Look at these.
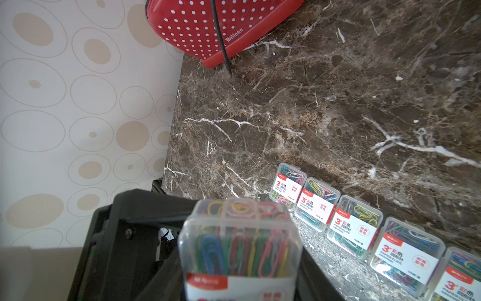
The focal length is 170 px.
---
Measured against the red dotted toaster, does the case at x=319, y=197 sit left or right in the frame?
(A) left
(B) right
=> (B) right
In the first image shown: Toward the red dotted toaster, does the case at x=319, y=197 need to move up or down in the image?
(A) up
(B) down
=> (A) up
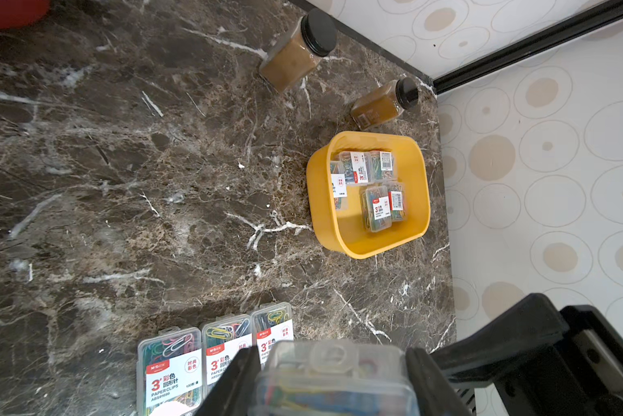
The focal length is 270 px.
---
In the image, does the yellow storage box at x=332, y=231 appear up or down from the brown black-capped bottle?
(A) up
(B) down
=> (B) down
